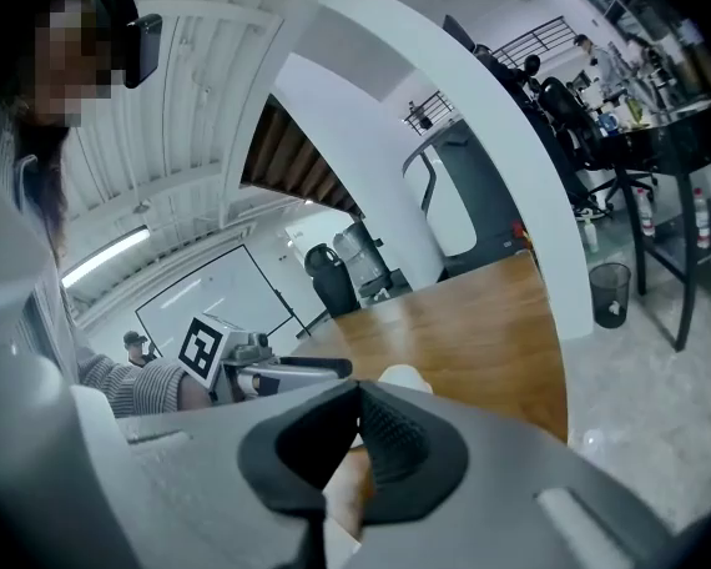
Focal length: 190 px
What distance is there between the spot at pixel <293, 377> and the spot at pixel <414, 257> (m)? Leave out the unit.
1.40
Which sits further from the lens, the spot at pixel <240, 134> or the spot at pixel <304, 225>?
spot at pixel <304, 225>
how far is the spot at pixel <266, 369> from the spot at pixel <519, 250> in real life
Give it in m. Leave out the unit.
1.41
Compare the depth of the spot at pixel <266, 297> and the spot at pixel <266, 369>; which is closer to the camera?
spot at pixel <266, 369>
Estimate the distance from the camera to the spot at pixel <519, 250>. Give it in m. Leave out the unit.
0.96
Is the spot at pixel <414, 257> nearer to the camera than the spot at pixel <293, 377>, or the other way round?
spot at pixel <293, 377>
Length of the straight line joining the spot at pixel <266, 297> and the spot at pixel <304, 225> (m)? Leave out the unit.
3.09
